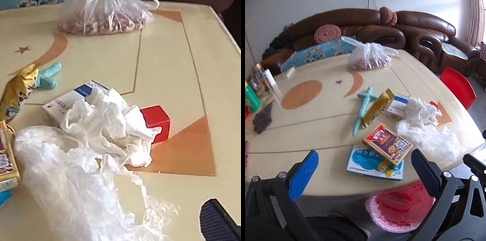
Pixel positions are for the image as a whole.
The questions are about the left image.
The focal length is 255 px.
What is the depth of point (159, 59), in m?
0.435
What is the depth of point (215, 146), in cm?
27.6
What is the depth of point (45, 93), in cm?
38.2
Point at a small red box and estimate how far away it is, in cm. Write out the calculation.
Position in the image: (156, 120)
Edge pixels: (151, 106), (165, 140)
Size in the image = √((165 − 151)² + (140 − 106)²) = 37 px
Real size ≈ 4.2 cm
Distance from the camera = focal length × real size ÷ size in the image = 255 × 4.2 ÷ 37 = 28.9 cm
